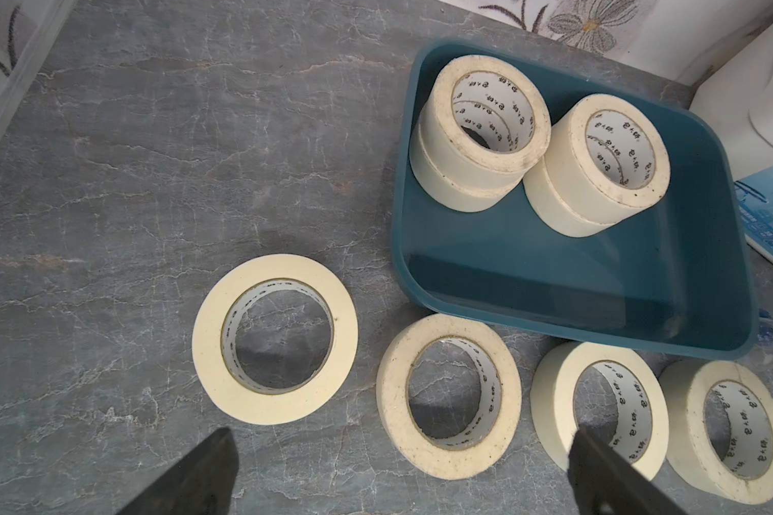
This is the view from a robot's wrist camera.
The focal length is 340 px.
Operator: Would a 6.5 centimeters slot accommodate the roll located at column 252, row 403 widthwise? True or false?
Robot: False.
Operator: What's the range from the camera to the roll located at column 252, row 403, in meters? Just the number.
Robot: 0.237
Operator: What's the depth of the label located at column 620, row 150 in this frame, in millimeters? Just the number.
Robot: 362
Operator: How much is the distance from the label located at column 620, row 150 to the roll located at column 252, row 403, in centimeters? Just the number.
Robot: 41.1
